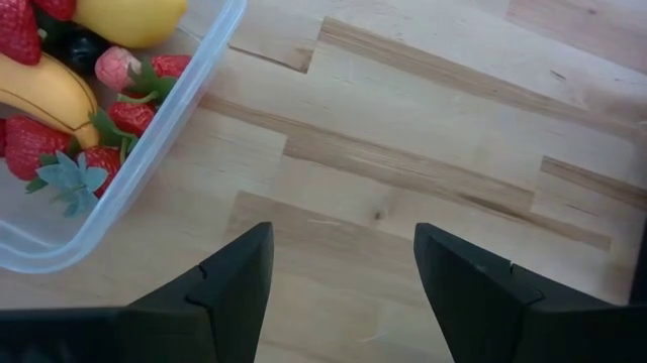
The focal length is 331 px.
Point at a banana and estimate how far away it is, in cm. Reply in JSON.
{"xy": [46, 96], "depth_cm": 17.1}
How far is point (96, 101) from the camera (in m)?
0.19
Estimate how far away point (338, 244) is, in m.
0.22
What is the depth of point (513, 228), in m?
0.24
